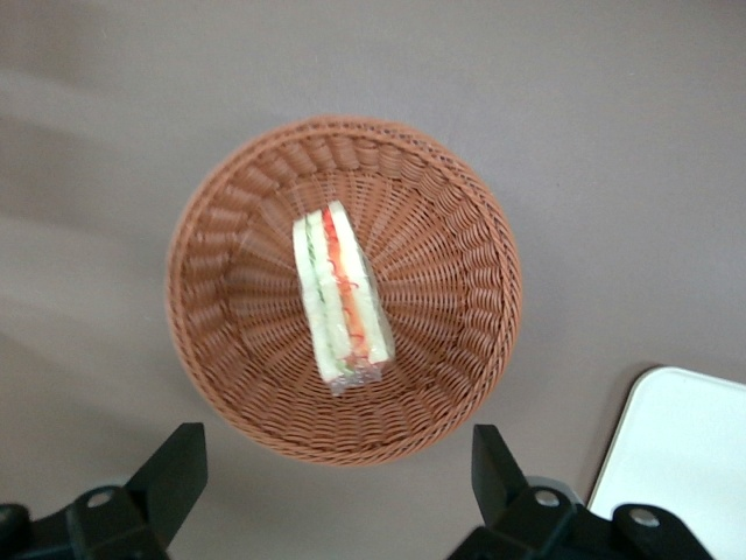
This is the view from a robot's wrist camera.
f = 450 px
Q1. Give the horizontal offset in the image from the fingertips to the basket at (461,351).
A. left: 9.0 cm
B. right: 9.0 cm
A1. B.

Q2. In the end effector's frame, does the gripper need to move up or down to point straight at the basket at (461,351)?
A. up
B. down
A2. B.

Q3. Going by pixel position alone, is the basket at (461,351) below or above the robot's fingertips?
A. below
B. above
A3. B.

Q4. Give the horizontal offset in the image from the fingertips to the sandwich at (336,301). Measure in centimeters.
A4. Left: 1.5 cm.

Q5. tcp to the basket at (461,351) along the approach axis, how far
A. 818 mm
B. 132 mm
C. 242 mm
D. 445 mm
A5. C.

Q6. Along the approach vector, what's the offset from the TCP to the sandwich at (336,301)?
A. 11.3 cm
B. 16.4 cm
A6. B.

